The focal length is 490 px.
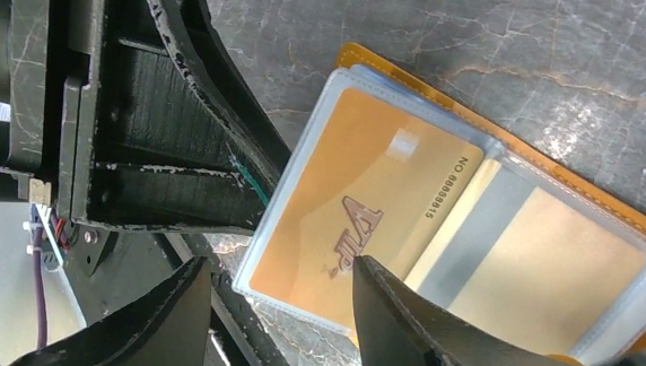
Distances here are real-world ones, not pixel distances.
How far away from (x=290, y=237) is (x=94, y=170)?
0.224ft

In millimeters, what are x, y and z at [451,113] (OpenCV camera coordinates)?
(44, -24, 174)

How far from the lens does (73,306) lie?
0.377 meters

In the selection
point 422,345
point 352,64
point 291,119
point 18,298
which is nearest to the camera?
point 422,345

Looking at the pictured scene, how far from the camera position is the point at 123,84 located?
14.9 cm

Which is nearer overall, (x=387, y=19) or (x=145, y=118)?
(x=145, y=118)

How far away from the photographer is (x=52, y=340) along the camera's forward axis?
40.4cm

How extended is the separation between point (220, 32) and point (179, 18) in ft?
0.456

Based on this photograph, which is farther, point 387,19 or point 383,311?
point 387,19

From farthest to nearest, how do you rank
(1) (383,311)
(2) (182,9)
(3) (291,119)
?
(3) (291,119) → (2) (182,9) → (1) (383,311)

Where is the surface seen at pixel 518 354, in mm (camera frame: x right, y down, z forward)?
(30, 27, 77)

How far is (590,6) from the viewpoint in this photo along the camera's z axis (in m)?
0.161

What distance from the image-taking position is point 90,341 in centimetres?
7.8

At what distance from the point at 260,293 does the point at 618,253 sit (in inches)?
4.44

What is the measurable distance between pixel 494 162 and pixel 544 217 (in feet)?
0.078

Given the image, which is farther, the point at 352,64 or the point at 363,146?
the point at 352,64

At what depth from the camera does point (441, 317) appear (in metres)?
0.095

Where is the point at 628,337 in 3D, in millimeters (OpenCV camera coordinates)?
(84, 43, 138)

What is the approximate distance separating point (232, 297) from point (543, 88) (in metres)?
0.182

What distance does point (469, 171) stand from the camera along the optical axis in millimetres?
171

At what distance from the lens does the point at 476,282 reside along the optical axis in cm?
16.6

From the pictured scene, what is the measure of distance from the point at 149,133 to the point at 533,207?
12.5cm

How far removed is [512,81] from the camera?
175 millimetres
